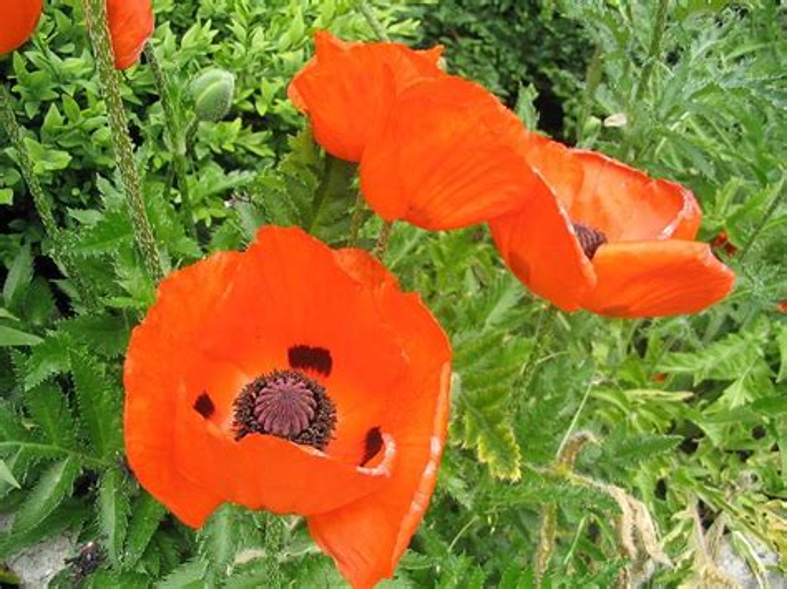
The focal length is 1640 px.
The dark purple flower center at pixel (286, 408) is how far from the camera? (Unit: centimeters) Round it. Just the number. 62
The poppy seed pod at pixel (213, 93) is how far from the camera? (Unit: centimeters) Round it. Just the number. 72
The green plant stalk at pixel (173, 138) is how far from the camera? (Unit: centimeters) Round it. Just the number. 75
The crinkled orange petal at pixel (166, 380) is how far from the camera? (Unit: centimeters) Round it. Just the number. 58
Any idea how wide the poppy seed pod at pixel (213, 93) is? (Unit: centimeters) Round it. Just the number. 2
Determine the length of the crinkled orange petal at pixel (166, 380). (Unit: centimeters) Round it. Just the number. 8
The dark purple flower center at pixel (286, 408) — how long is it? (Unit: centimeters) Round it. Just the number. 4
